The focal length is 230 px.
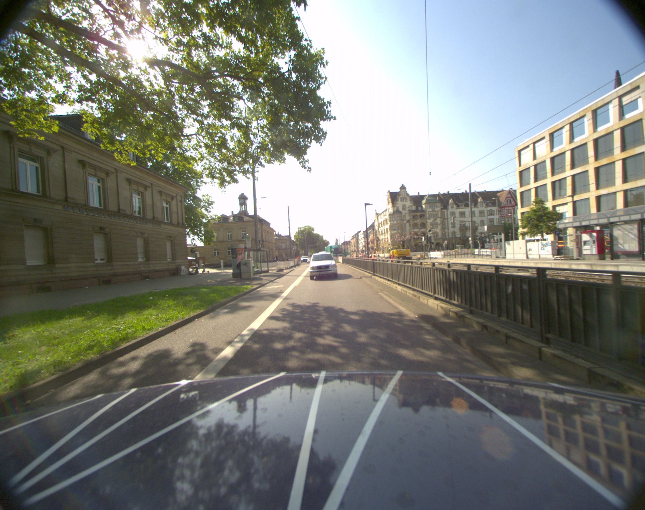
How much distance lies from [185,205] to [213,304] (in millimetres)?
22368

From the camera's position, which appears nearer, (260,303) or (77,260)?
(260,303)

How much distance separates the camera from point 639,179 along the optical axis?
25.6 metres

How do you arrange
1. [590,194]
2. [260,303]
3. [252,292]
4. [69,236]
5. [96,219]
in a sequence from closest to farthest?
[260,303] → [252,292] → [69,236] → [96,219] → [590,194]

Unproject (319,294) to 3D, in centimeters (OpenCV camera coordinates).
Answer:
(-18, 155, 946)

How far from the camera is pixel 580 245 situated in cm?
1522

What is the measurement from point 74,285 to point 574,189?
182 feet

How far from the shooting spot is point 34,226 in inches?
478

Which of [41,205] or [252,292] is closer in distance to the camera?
[252,292]

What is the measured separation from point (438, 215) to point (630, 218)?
7259 cm

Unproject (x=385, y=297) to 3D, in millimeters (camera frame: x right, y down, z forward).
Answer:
(2151, 1402, 7951)

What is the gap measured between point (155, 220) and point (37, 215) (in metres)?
8.66

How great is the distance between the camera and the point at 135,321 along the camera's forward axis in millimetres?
6228

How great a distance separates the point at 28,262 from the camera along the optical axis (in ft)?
39.5

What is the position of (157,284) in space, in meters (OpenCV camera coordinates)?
(-12.21, 1.94, 16.64)

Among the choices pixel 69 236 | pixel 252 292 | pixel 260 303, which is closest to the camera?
pixel 260 303

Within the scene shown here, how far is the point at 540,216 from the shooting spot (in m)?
30.2

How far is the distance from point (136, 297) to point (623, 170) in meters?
48.5

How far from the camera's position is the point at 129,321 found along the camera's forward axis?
246 inches

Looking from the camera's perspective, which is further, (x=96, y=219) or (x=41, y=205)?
(x=96, y=219)

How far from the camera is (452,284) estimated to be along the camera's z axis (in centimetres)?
476

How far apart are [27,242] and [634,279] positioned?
28620mm

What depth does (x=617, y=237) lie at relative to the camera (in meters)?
13.6
